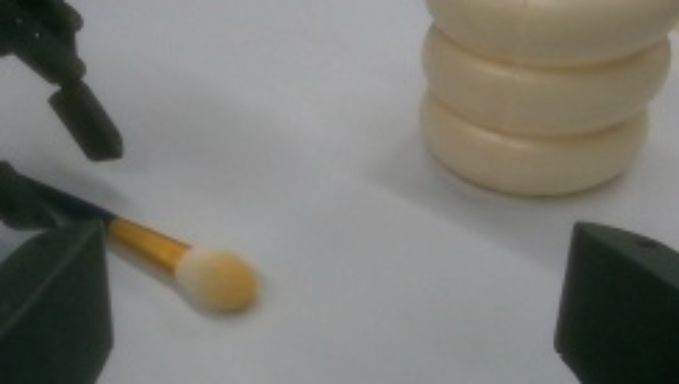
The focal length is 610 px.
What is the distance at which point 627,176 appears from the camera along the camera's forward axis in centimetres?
29.7

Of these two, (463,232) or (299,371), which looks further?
(463,232)

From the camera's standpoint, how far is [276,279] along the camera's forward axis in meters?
0.253

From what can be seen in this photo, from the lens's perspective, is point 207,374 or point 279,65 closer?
point 207,374

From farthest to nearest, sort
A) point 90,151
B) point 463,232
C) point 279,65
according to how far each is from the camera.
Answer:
point 279,65
point 90,151
point 463,232

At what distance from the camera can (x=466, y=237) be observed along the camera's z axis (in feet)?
0.883

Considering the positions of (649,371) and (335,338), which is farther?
(335,338)

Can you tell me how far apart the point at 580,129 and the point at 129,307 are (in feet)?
0.656

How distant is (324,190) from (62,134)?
0.557 feet

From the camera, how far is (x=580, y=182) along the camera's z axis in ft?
0.903

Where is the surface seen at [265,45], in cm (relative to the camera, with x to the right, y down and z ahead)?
(-5.2, -10.2, 42.3)

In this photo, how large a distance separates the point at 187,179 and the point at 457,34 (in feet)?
0.491

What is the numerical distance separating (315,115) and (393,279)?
13.4 cm

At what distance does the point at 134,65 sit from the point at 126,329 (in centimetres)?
23.4

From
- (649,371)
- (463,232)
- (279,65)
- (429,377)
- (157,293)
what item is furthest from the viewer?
(279,65)

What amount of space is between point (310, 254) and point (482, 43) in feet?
0.366

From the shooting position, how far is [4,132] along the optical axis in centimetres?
35.3

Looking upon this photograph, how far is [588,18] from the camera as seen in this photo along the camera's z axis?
0.744 ft

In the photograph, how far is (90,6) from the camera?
494mm

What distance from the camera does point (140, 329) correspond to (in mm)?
235

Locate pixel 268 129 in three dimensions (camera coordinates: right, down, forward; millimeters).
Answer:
(-41, -35, 343)

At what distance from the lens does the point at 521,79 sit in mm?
247

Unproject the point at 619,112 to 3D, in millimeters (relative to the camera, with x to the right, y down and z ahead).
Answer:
(112, -32, 258)
